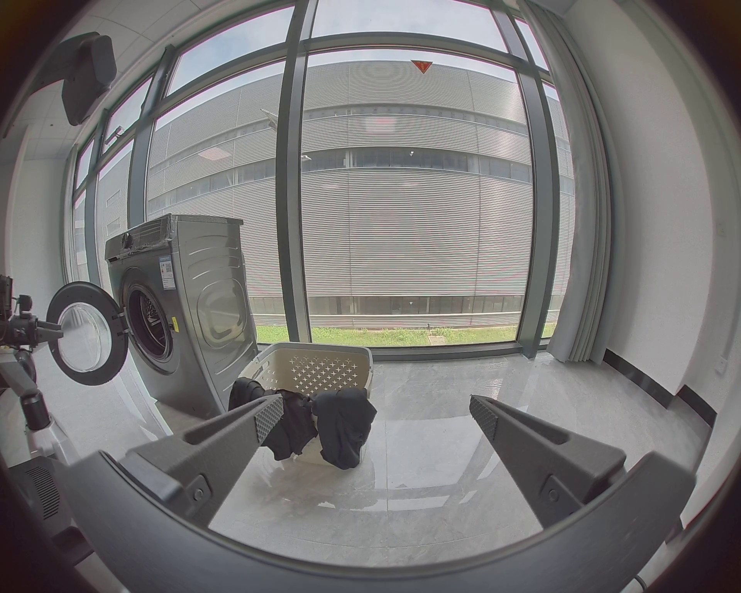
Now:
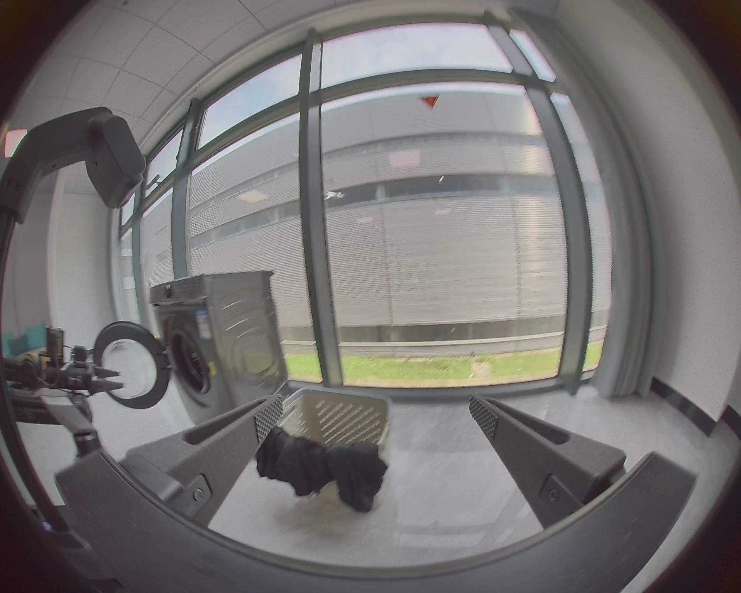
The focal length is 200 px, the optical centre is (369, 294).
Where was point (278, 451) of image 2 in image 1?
hidden
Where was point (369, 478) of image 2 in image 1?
[356, 427]
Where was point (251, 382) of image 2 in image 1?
[216, 343]
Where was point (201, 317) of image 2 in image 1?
[165, 263]
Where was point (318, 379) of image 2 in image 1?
[286, 341]
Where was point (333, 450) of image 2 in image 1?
[319, 398]
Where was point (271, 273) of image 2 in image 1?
[240, 223]
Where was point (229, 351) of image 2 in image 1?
[195, 304]
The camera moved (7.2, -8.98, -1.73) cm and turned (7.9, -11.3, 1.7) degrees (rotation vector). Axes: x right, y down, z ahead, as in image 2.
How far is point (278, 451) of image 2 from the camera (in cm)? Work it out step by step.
Match in image 1: hidden, so can't triangulate
Estimated depth ≈ 45.3 cm
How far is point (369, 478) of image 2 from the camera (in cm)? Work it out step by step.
Match in image 1: (356, 427)
Lens distortion: too large to triangulate
Estimated depth ≈ 40.7 cm
